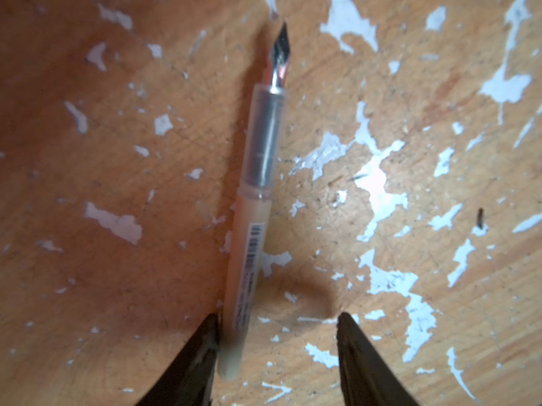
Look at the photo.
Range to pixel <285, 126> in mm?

75 millimeters

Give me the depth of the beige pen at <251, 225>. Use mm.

79 millimeters

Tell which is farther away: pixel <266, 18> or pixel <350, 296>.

Pixel <350, 296>

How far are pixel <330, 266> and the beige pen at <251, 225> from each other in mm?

40 millimeters

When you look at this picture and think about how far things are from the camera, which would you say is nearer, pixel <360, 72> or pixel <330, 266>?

Pixel <360, 72>

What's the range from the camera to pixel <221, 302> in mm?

97 millimeters

